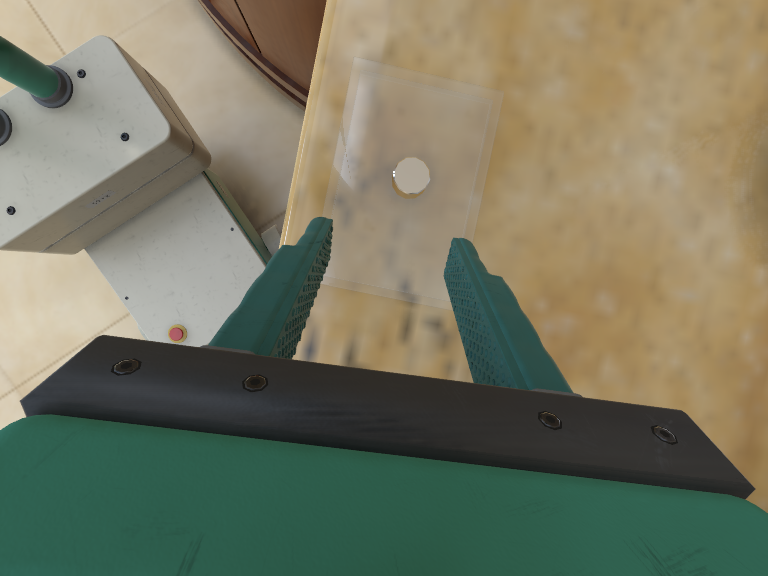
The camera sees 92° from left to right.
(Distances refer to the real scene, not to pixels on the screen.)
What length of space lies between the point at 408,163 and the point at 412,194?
2.3 centimetres

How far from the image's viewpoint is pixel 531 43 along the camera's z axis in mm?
320

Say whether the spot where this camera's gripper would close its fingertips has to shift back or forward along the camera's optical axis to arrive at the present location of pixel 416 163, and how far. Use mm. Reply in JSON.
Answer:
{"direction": "forward", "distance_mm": 67}

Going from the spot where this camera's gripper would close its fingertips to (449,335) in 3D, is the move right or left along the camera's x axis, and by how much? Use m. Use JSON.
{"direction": "right", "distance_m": 0.054}

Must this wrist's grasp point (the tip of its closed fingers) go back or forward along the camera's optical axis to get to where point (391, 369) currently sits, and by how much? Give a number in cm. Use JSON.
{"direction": "forward", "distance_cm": 11.9}

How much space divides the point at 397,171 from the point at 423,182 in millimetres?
21

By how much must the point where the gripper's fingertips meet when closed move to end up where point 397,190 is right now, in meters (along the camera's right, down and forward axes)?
(0.007, -0.052, 0.075)

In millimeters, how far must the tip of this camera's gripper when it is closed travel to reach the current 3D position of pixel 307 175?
149

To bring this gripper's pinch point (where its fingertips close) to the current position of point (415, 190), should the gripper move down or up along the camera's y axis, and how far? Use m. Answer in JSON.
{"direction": "up", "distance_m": 0.050}

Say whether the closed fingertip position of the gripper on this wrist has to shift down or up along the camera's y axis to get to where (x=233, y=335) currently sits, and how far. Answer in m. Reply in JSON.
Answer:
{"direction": "down", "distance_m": 0.035}

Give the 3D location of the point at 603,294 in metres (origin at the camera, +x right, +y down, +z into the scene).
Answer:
(0.195, 0.006, 0.331)

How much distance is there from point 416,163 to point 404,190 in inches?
0.85

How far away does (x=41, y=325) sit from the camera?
1144 millimetres

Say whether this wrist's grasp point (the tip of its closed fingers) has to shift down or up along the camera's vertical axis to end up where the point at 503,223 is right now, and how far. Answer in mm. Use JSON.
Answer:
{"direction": "up", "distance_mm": 34}

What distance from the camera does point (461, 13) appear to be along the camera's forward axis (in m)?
0.317

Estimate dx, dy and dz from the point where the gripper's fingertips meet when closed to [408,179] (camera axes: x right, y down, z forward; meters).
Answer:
(0.015, -0.058, 0.067)

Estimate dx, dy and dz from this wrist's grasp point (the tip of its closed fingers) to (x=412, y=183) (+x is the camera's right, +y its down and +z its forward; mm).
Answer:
(18, -55, 68)

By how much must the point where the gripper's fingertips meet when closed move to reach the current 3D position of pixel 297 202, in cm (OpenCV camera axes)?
(-7.7, -5.1, 11.1)

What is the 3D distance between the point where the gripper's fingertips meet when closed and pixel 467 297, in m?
0.064

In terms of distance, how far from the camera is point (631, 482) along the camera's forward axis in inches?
2.63
